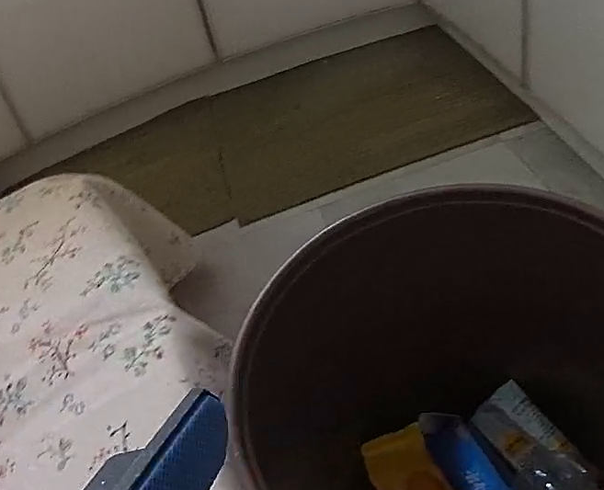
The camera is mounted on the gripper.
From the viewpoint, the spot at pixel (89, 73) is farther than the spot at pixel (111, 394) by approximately 23.9 in.
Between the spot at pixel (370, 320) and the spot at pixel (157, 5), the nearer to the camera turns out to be the spot at pixel (370, 320).
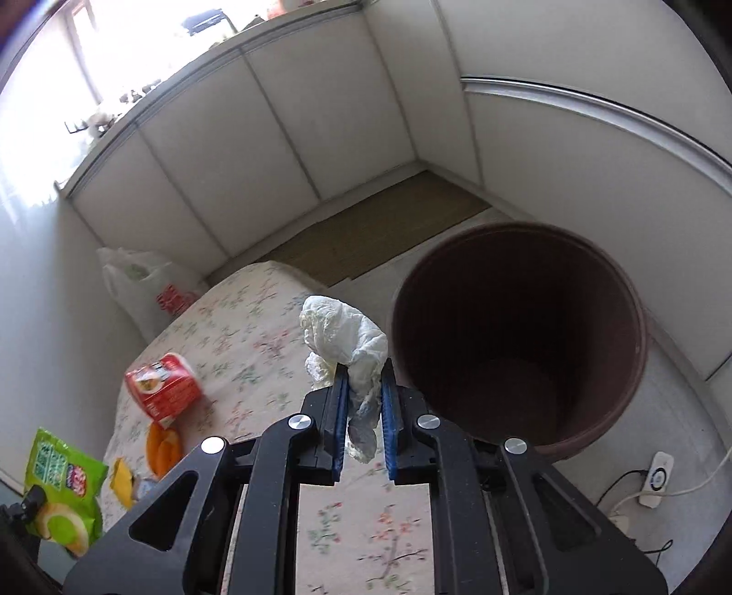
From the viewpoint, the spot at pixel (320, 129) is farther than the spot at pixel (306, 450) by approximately 28.5 in.
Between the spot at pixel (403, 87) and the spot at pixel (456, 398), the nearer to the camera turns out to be the spot at pixel (456, 398).
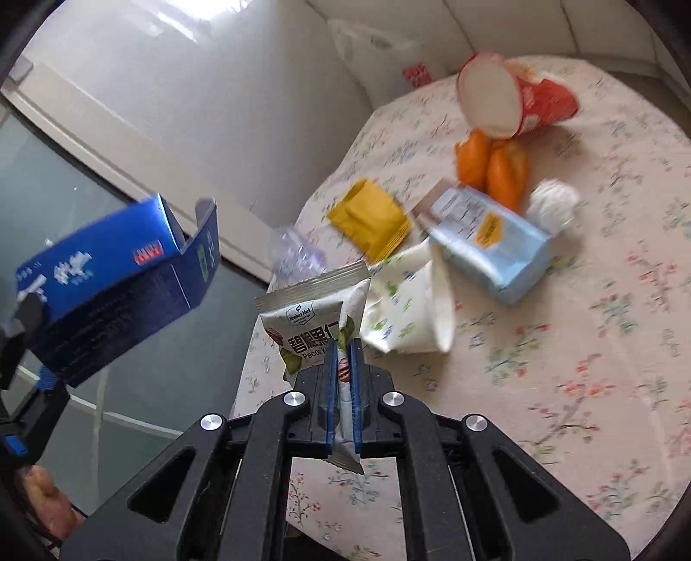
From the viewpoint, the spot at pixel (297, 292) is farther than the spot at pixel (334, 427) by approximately 2.1 in.
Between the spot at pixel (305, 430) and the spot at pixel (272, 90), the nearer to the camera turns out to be the spot at pixel (305, 430).
